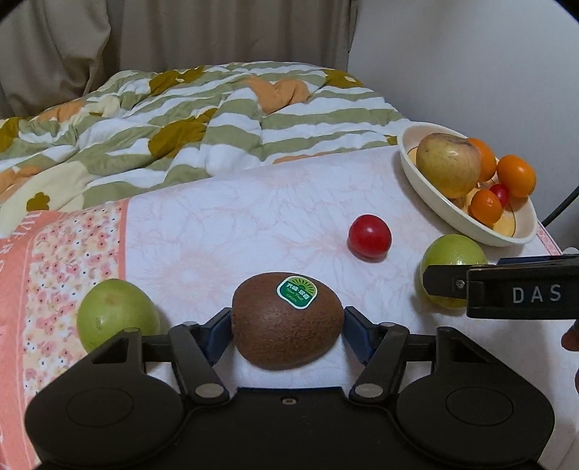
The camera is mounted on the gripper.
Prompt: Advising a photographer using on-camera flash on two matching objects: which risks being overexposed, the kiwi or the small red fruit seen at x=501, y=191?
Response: the kiwi

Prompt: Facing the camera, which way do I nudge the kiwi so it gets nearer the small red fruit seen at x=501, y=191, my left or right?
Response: left

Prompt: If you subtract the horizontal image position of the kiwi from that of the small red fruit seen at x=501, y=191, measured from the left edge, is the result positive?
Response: yes

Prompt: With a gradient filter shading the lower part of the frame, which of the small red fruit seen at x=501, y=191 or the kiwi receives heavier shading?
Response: the kiwi

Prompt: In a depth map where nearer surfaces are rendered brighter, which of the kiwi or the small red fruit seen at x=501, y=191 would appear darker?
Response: the small red fruit

